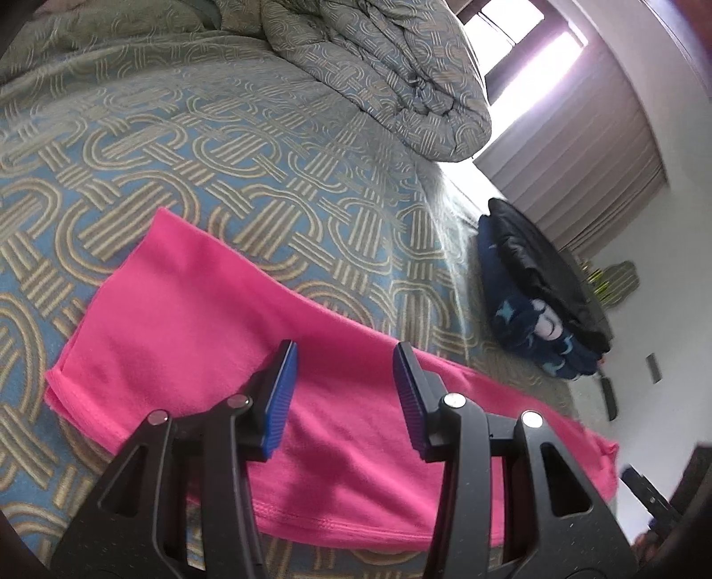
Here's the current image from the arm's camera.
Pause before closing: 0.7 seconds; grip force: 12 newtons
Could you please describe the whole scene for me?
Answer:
A bed with a patterned blue and beige cover fills much of the view, with a bright pink piece of fabric laid out on it. Behind the fabric are a small stack of dark folded cloth and a bunched-up duvet, with a bright window and a pale wall beyond. Dark gripper fingers reach in from the bottom of the picture.
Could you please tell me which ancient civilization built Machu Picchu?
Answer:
Machu Picchu was built by the Inca civilization.
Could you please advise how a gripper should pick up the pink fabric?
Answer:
Pinch an edge gently and lift slowly.
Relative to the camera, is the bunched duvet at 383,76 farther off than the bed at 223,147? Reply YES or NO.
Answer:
YES.
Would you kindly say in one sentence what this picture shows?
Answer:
The picture shows a gripper above a bed where a pink piece of fabric is spread out near some folded cloth and a bunched duvet.
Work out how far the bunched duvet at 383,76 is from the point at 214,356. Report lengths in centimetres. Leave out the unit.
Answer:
59.2
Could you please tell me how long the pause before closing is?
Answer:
The pause before closing is 0.7 seconds.
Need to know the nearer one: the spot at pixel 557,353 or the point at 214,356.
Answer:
point at 214,356
